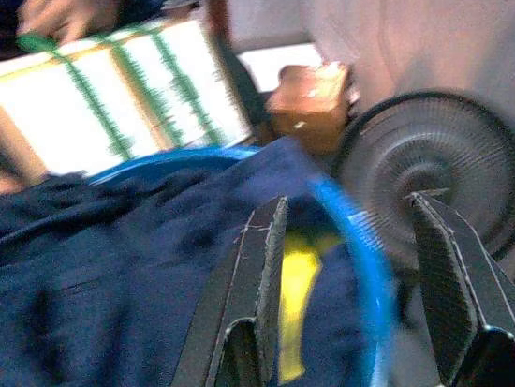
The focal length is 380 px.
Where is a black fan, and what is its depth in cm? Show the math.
Position in the image: (435, 142)
Edge pixels: (371, 224), (512, 131)
Size in pixels = √((512 - 371)² + (224 - 131)²) = 169 px
Real size ≈ 26.3 cm
Distance = focal length × real size / size in pixels = 380 × 26.3 / 169 = 59.1 cm
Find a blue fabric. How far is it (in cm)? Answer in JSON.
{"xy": [105, 265], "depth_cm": 26.5}
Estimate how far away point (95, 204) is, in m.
0.319
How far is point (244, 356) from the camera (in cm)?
6.9
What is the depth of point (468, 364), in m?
0.071
